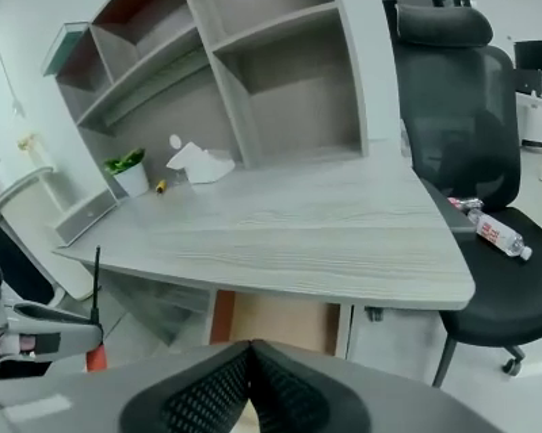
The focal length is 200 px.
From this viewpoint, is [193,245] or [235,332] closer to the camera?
[193,245]

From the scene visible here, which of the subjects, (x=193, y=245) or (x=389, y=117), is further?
(x=389, y=117)

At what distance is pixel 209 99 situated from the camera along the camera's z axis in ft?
1.74

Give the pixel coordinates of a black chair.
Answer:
(500, 267)

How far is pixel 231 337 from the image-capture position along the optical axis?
0.30 metres

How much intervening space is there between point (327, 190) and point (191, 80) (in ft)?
1.65

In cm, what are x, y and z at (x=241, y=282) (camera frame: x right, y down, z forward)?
(-2.7, 6.1, 18.3)

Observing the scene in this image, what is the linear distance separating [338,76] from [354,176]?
269 millimetres

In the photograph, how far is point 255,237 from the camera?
0.786 feet

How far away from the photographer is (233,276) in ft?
0.63

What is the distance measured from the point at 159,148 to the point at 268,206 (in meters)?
0.59

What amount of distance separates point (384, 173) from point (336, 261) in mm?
204

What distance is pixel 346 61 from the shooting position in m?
0.39

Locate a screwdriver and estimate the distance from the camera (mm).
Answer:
[98, 356], 144 mm

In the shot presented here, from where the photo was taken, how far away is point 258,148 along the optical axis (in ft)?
1.71

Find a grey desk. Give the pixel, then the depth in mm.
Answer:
(297, 238), 219 mm

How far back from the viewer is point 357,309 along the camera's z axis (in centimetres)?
22.8

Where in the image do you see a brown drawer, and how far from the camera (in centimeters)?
(277,325), 28.2 centimeters

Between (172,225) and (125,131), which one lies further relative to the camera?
(125,131)

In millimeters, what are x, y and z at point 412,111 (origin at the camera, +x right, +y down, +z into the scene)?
(437, -331, 552)

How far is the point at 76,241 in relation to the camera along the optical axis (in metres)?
0.45
